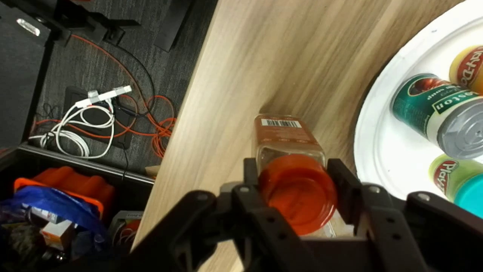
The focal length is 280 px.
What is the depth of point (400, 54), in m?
0.208
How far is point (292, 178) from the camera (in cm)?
14.5
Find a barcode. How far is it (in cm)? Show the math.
Location: (267, 122)
Edges: (261, 122), (300, 124)
Apparent size = sqrt((300 - 261)^2 + (124 - 122)^2) = 39 px
Physical size: about 3.0 cm
Distance = focal length * physical size / apparent size = 280 * 3.0 / 39 = 21.5 cm
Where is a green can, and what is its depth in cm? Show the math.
Location: (435, 105)
Edges: (430, 141), (457, 85)
Apparent size = sqrt((457 - 430)^2 + (141 - 85)^2) = 62 px
Physical size: about 4.5 cm
Distance = focal length * physical size / apparent size = 280 * 4.5 / 62 = 20.3 cm
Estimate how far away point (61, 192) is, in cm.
117.8
